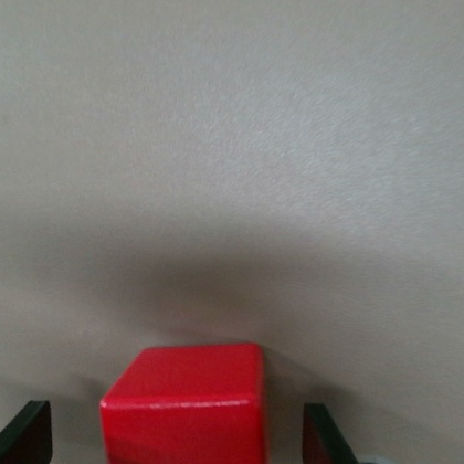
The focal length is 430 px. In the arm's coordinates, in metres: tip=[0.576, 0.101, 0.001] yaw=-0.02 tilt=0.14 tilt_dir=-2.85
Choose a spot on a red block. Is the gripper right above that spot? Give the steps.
Red block: at (187, 429)
Going straight down, the gripper lands at: (178, 413)
Offset right in the picture ~ 0.010 m
Offset up in the picture ~ 0.014 m (as if seen from straight overhead; perspective puts the point's pixel below the landing spot)
Picture right, in the arm's axes = (cos(yaw), sin(yaw)) = (cos(-0.02), sin(-0.02)) = (1.000, -0.020)
Picture up, in the arm's axes = (-sin(yaw), cos(yaw)) = (0.020, 1.000)
Move = offset right * picture right + offset up * picture up = 0.010 * (1.000, -0.020) + 0.014 * (0.020, 1.000) = (0.010, 0.014) m
New position = tip + move = (0.576, 0.101) + (0.010, 0.014) = (0.586, 0.115) m
Length of the move = sqrt(0.010**2 + 0.014**2) = 0.017 m
Lined up (within 0.02 m)? 0.017 < 0.02, so yes
